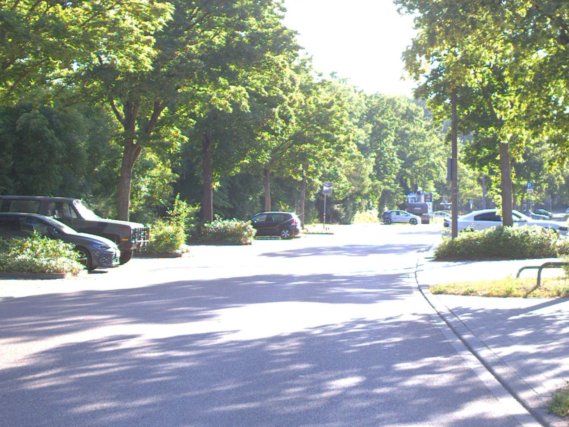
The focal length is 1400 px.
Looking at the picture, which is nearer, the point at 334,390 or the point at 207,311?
the point at 334,390

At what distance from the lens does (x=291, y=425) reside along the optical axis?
9391 millimetres

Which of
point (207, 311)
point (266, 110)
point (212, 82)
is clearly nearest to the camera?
point (207, 311)

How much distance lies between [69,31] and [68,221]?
301 inches

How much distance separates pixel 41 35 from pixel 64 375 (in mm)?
17980

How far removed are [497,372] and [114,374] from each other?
11.4ft

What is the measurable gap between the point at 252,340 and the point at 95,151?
4116 centimetres

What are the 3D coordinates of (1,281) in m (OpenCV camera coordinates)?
(-5.68, 1.36, 28.18)

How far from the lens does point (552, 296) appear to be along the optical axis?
2158cm

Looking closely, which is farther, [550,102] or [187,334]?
[550,102]

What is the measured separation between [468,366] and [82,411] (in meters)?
4.37

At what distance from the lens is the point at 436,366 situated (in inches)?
511

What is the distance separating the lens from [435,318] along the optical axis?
18246mm

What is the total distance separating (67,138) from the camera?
2142 inches

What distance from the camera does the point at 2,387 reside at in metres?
11.4

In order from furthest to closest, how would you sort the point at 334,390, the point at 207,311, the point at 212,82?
the point at 212,82
the point at 207,311
the point at 334,390

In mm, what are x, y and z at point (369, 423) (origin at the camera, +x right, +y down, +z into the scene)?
(584, 1428, 9574)

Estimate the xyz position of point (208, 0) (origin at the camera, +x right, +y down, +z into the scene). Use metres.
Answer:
(-2.39, -6.62, 43.75)

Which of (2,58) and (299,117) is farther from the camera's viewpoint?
(299,117)

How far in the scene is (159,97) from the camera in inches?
2022

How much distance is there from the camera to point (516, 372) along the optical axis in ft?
40.7

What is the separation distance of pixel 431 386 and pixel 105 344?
439 cm

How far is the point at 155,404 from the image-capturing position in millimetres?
10412
